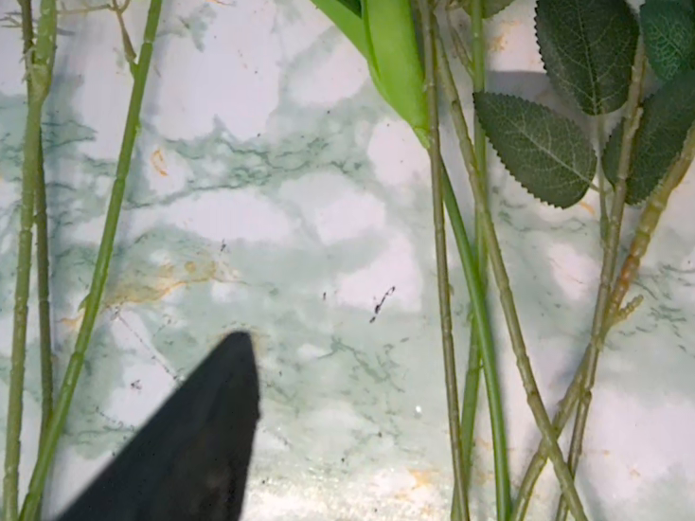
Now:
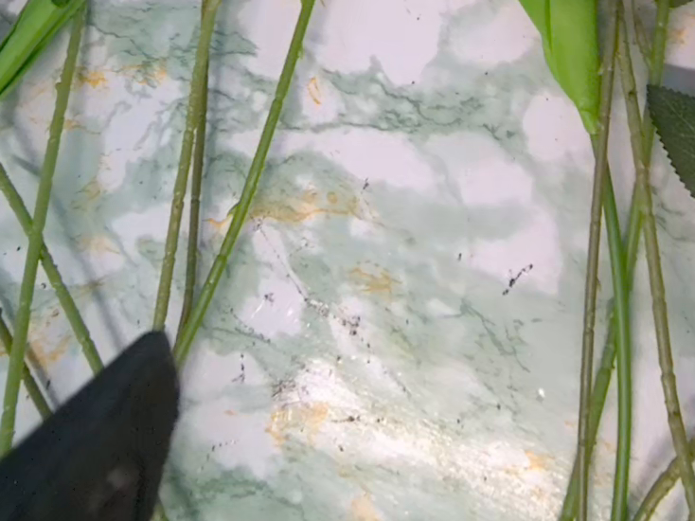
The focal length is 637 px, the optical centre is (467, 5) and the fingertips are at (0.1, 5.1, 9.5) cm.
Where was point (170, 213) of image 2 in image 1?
[14, 323]
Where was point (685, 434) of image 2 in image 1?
[545, 411]
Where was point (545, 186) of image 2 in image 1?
[397, 208]
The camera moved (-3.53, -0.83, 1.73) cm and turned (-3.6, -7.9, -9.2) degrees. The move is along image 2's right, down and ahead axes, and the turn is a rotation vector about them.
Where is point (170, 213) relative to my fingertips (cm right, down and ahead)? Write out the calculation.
In image 1: (14, 323)
Lens distortion: small
Without the rotation = (14, 323) rotated by (3.6, 7.9, 9.2) degrees = (108, 190)
Shift in x = 108 - 170 = -62 px
Pixels from centre = 108 - 467 = -359 px
Depth = (focal length * move right - pixels from centre * move ahead) / shift = (637 * (-3.53) - (-359) * 1.73) / (-62) = (-2248.61 - (-621.07)) / (-62) = -1627.54 / (-62) = 26.3 cm
Right of the camera ≈ -12.4 cm
Down from the camera ≈ 8.1 cm
Offset = (right, down, depth) - fingertips = (-12.4, 8.1, 26.3) - (0.1, 5.1, 9.5) = (-12.5, 3.0, 16.8) cm
Between the fingers? no
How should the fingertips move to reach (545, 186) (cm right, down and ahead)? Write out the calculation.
In image 1: (397, 208)
Lens distortion: small
Without the rotation = (397, 208) rotated by (3.6, 7.9, 9.2) degrees = (458, 157)
Shift in x = 458 - 545 = -87 px
Pixels from centre = 458 - 467 = -9 px
Depth = (focal length * move right - pixels from centre * move ahead) / shift = (637 * (-3.53) - (-9) * 1.73) / (-87) = (-2248.61 - (-15.57)) / (-87) = -2233.04 / (-87) = 25.7 cm
Right of the camera ≈ 3.1 cm
Down from the camera ≈ 6.8 cm
Offset = (right, down, depth) - fingertips = (3.1, 6.8, 25.7) - (0.1, 5.1, 9.5) = (3.0, 1.7, 16.2) cm
Between the fingers? no
